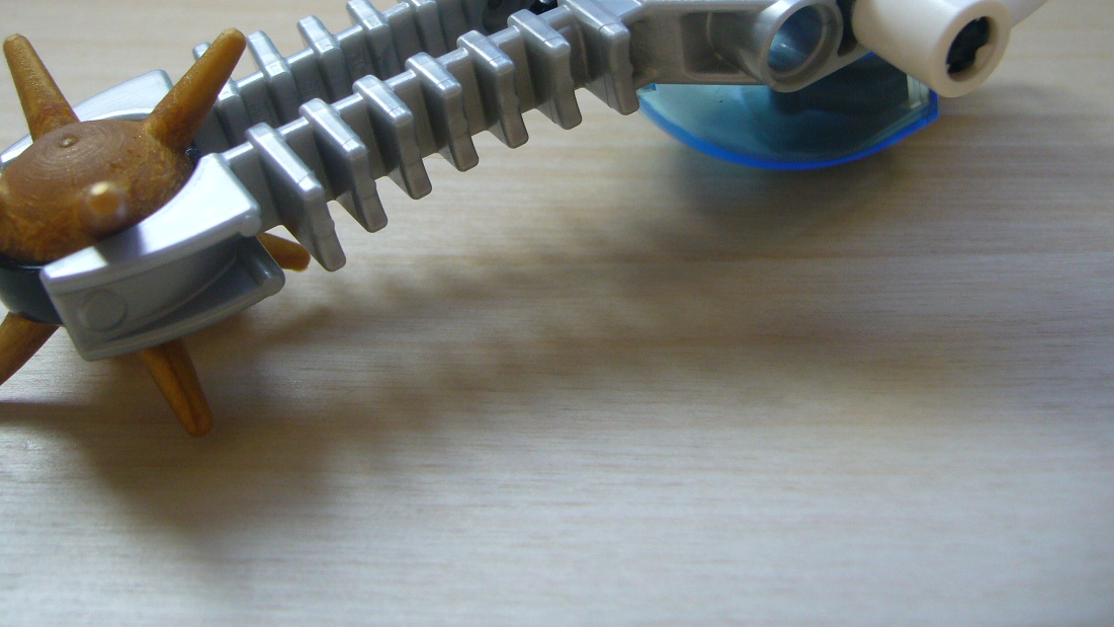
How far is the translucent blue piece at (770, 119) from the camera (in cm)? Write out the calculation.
Endpoints: (667, 132), (937, 95)
Actual size ≈ 2.5 cm
Size in the image = √((937 − 667)² + (132 − 95)²) = 273 px
Focal length ≈ 1310 px
Depth = focal length × actual size / size in the image = 1310 × 2.5 / 273 = 12.0 cm
